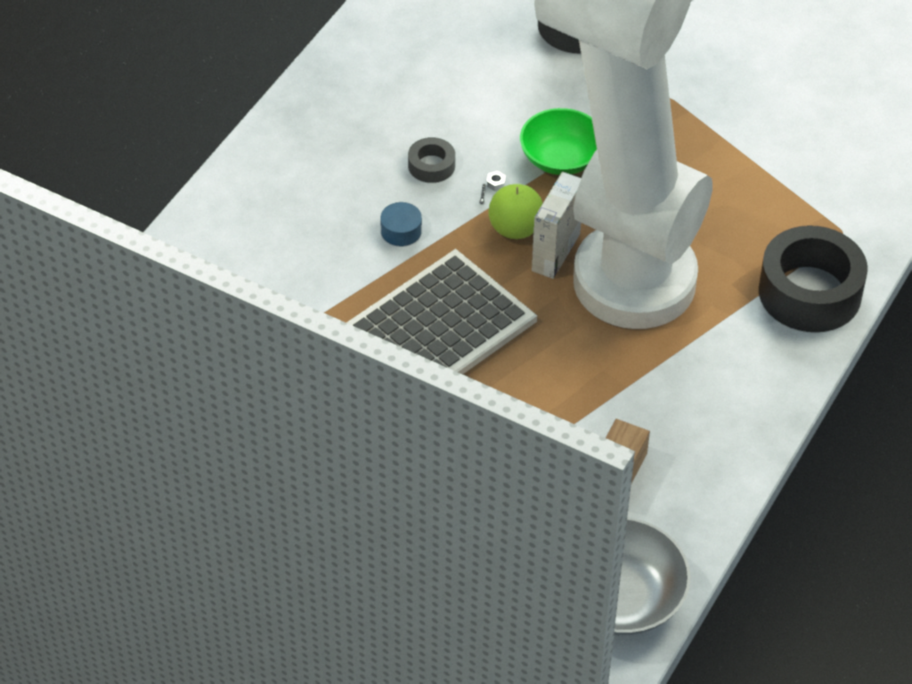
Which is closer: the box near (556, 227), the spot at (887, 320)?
The box near (556, 227).
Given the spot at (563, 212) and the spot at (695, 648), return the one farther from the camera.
The spot at (695, 648).
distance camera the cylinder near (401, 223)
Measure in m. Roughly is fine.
About 2.7 metres.
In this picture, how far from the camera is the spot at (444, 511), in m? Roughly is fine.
About 2.0 metres.
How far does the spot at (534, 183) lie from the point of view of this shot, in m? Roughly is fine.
About 2.8 metres.
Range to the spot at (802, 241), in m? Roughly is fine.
About 2.7 metres.
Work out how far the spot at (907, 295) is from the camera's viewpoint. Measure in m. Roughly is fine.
About 3.5 metres.
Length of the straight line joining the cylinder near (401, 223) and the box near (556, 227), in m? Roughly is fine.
About 0.2 metres.
